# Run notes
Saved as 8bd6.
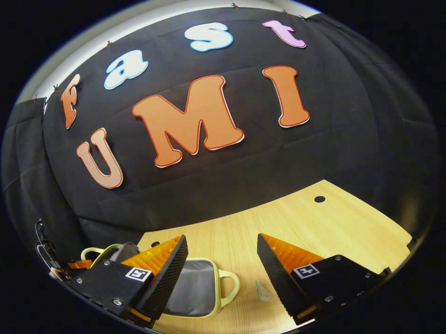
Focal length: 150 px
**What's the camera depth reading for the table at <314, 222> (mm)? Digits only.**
451

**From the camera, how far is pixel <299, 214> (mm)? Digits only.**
531

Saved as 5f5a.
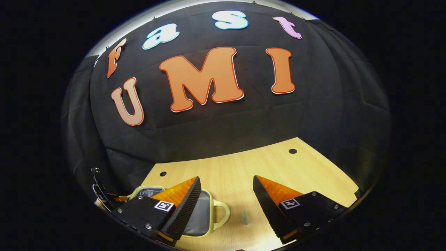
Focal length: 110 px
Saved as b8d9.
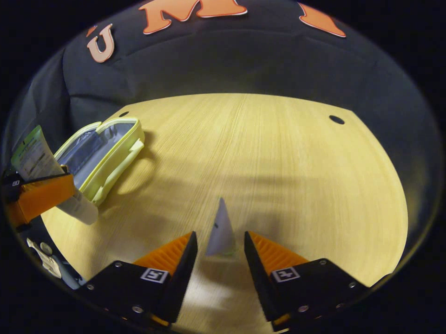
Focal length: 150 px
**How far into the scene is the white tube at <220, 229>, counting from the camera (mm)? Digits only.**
187

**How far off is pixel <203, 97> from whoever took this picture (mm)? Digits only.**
513

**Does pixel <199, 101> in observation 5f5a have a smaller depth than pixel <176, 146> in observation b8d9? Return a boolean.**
false

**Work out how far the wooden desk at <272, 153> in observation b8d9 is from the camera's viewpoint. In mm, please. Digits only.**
276

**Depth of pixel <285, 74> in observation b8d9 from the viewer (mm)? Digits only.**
368

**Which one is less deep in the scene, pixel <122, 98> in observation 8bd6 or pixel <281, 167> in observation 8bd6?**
pixel <122, 98> in observation 8bd6

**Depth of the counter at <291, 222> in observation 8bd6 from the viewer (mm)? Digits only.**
505

